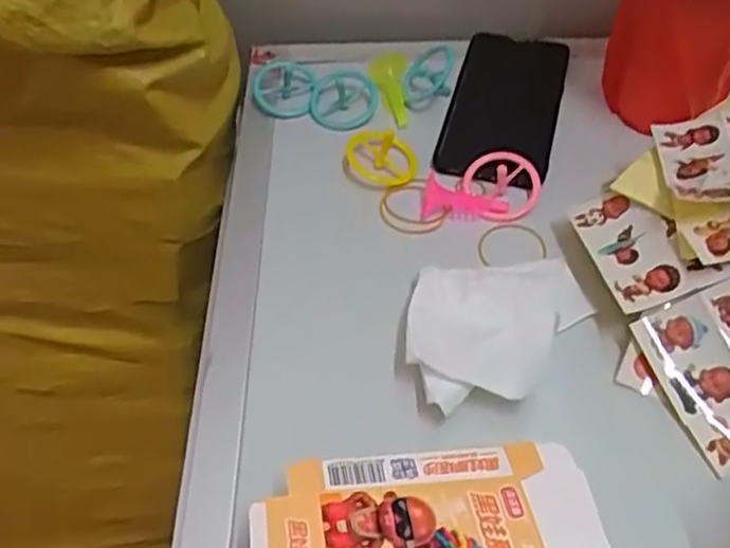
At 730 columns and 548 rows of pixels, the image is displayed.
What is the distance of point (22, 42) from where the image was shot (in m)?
0.42

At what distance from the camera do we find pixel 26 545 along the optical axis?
84.1cm

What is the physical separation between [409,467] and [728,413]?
0.18 meters

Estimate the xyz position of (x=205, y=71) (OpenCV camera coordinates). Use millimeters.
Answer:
(-106, -135, 502)

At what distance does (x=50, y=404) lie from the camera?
0.70 meters

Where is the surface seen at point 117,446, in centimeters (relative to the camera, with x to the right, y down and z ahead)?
(-24.1, 16.9, 73.5)

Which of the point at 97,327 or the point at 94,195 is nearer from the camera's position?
the point at 94,195

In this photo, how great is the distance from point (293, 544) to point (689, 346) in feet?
0.78

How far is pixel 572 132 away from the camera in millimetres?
541

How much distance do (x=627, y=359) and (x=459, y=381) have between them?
9.7 cm

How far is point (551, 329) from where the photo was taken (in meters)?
0.42

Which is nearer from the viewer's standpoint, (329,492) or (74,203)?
(329,492)

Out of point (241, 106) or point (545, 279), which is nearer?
point (545, 279)

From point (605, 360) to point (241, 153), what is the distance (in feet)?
0.99

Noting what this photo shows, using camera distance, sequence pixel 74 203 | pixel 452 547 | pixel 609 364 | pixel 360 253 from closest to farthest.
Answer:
pixel 452 547 → pixel 609 364 → pixel 360 253 → pixel 74 203

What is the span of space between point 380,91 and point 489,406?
0.858 feet

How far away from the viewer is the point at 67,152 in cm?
51.5

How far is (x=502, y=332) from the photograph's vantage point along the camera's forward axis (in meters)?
0.41

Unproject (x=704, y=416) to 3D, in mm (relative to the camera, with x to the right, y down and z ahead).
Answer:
(177, 74, 393)

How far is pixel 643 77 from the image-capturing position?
0.51 m

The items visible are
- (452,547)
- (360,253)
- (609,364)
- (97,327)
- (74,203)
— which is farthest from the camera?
(97,327)

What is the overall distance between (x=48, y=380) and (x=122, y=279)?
0.16 metres

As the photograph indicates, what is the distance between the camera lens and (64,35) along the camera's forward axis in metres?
0.42
